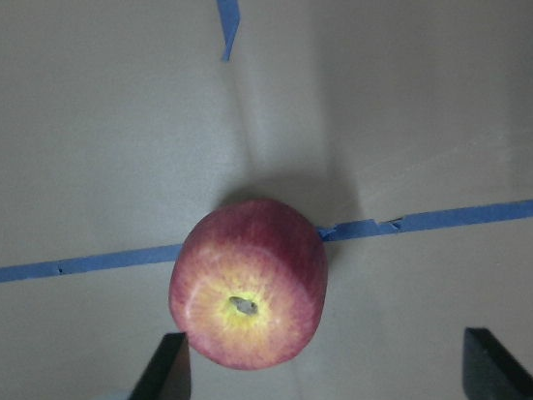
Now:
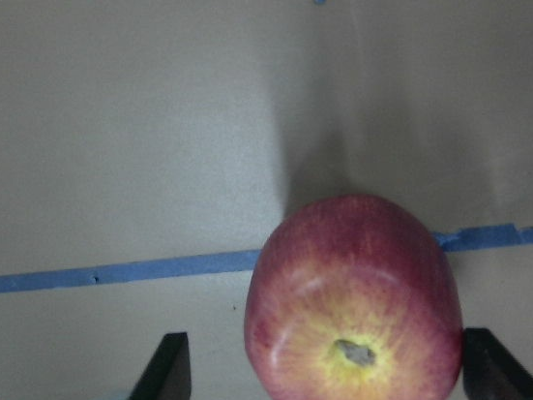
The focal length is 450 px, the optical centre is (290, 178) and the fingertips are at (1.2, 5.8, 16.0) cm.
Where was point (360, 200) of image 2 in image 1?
[256, 202]
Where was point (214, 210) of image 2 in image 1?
[153, 213]
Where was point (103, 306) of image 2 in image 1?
[66, 293]
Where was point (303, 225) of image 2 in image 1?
[212, 219]
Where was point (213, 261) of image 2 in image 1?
[154, 253]
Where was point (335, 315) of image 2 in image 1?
[226, 278]
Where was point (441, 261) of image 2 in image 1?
[314, 245]
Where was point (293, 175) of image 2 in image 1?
[213, 186]
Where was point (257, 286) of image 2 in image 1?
[177, 263]
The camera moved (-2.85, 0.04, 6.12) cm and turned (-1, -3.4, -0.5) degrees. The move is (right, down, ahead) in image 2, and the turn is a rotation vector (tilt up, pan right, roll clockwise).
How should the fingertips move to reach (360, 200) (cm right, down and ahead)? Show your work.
In image 1: (256, 202)
Lens distortion: small
Corrected for the turn = (256, 202) rotated by (1, 3.4, 0.5) degrees = (283, 194)
Shift in x = 283 − 360 = -77 px
Pixels from centre = 283 − 290 = -7 px
Depth = (focal length × move right − pixels from centre × move ahead) / shift = (450 × (-2.85) − (-7) × 6.12) / (-77) = (-1282.5 − (-42.84)) / (-77) = -1239.66 / (-77) = 16.1 cm
Right of the camera = (x − centre x) × depth / focal length = (360 − 290) × 16.1 / 450 = 2.5 cm
Down from the camera = (y − centre y) × depth / focal length = (200 − 178) × 16.1 / 450 = 0.8 cm
Offset = (right, down, depth) − fingertips = (2.5, 0.8, 16.1) − (1.2, 5.8, 16.0) = (1.3, -5.0, 0.1) cm
Would the fingertips close on that exact spot? no
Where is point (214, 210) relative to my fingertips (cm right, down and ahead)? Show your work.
In image 1: (153, 213)
Lens distortion: small
Corrected for the turn = (153, 213) rotated by (1, 3.4, 0.5) degrees = (182, 204)
Shift in x = 182 − 214 = -32 px
Pixels from centre = 182 − 290 = -108 px
Depth = (focal length × move right − pixels from centre × move ahead) / shift = (450 × (-2.85) − (-108) × 6.12) / (-32) = (-1282.5 − (-660.96)) / (-32) = -621.54 / (-32) = 19.4 cm
Right of the camera = (x − centre x) × depth / focal length = (214 − 290) × 19.4 / 450 = -3.3 cm
Down from the camera = (y − centre y) × depth / focal length = (210 − 178) × 19.4 / 450 = 1.4 cm
Offset = (right, down, depth) − fingertips = (-3.3, 1.4, 19.4) − (1.2, 5.8, 16.0) = (-4.5, -4.4, 3.4) cm
Would the fingertips close on that exact spot? no
